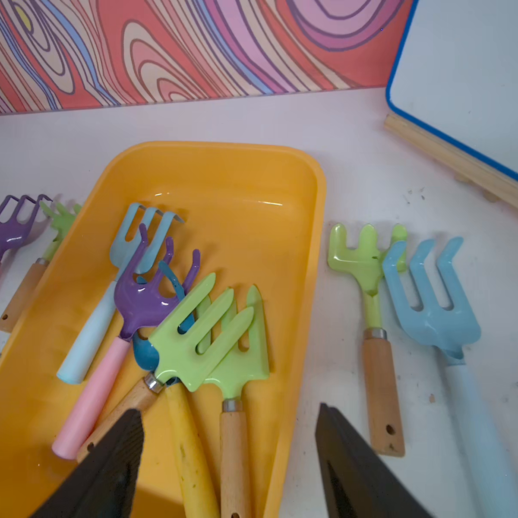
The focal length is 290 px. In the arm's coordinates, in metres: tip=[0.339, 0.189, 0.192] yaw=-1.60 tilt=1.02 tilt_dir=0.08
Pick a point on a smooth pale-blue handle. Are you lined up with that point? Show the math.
Smooth pale-blue handle: pixel (493, 475)
Where the gripper would land if lowered straight down: (273, 439)
Offset right in the picture ≈ 0.148 m
Offset up in the picture ≈ -0.020 m
Picture right, in the arm's axes = (cos(yaw), sin(yaw)) = (cos(-1.60), sin(-1.60)) = (-0.029, -1.000)
Picture up, in the arm's axes = (-sin(yaw), cos(yaw)) = (1.000, -0.029)
Move = offset right · picture right + offset up · picture up = 0.148 · (-0.029, -1.000) + (-0.020) · (1.000, -0.029) = (-0.024, -0.147) m
Goal = tip + move = (0.339, 0.189) + (-0.024, -0.147) = (0.315, 0.042) m
Length of the move = √((-0.024)² + (-0.147)²) = 0.149 m
Lined up (within 0.02 m)? 0.149 ≥ 0.02, so no
